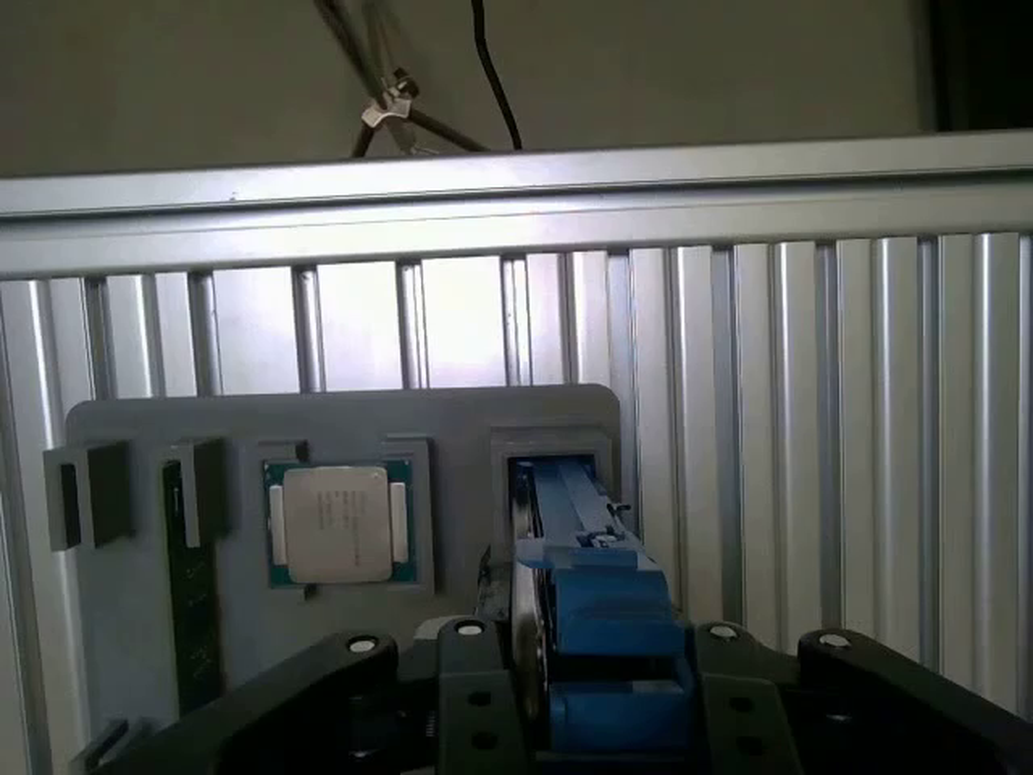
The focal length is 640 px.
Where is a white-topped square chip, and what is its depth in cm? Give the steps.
Location: (334, 504)
Opposite edges: (335, 466), (339, 581)
Span in the image = √((339 - 335)² + (581 - 466)²) = 115 px
Actual span ≈ 4.1 cm
Depth = focal length · actual span / span in the image = 640 · 4.1 / 115 = 22.8 cm
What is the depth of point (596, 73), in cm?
102.7
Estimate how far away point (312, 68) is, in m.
1.034
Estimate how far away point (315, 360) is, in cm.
24.3
